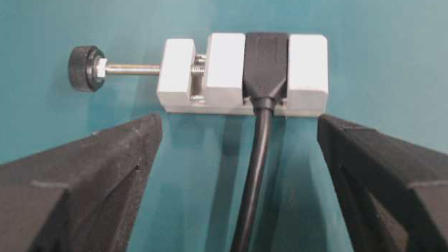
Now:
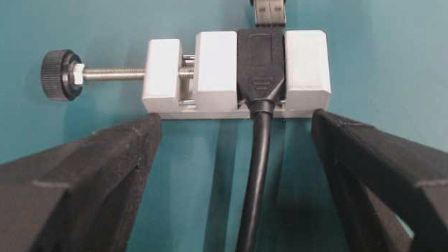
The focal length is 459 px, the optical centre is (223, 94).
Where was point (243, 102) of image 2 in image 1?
[248, 99]
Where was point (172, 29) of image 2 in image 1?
[181, 33]
